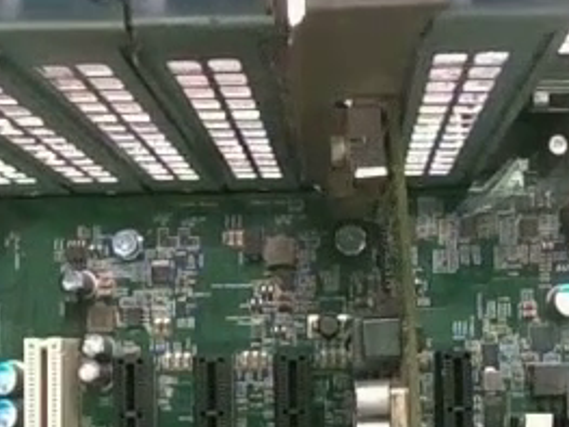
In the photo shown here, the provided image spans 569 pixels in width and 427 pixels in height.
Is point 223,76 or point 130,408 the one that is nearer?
point 223,76

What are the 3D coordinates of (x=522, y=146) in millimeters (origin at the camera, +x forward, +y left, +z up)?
(224, -63, 17)

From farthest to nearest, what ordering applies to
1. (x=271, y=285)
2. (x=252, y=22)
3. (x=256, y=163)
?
1. (x=271, y=285)
2. (x=256, y=163)
3. (x=252, y=22)

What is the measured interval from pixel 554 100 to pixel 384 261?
58 millimetres

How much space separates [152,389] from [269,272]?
1.70 inches

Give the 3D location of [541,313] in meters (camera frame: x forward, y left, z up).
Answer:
(0.217, -0.067, -0.026)

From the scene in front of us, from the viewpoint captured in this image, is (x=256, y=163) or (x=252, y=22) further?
(x=256, y=163)

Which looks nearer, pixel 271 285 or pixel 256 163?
pixel 256 163

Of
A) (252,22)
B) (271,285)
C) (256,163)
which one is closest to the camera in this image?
(252,22)

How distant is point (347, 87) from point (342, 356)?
0.093m

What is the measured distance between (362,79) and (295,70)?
12 millimetres

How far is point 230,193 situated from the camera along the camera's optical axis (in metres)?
0.230

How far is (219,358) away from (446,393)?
0.059m

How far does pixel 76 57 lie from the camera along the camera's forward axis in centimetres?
13.5

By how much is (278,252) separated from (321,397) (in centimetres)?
4.0

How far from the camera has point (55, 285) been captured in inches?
9.03

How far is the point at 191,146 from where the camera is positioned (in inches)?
7.32

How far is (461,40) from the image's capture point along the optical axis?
12.8 centimetres

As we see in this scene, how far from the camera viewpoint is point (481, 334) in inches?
8.56

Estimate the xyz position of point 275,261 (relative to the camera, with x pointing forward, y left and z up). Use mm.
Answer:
(225, 2, -13)

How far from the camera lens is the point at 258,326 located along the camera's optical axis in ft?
0.731

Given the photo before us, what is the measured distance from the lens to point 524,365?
21.5 cm

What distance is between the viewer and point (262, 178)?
0.216 m
